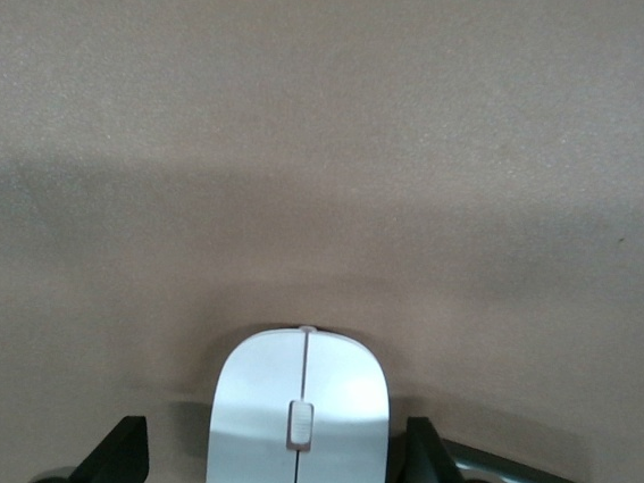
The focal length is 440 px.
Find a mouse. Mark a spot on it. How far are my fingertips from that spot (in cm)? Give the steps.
Where the fingertips would meet: at (276, 443), depth ≈ 16.4 cm
Mouse: at (299, 439), depth ≈ 13.3 cm
Forward = object depth − fingertip depth = 13.3 − 16.4 = -3.1 cm
Right of the fingertips ≈ 0.9 cm
Down from the fingertips ≈ -1.3 cm
Total distance = √(forward² + right² + down²) = √((-3.1)² + 0.9² + (-1.3)²) = 3.5 cm
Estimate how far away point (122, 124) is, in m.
0.136
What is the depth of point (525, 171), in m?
0.136
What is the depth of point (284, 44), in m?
0.130
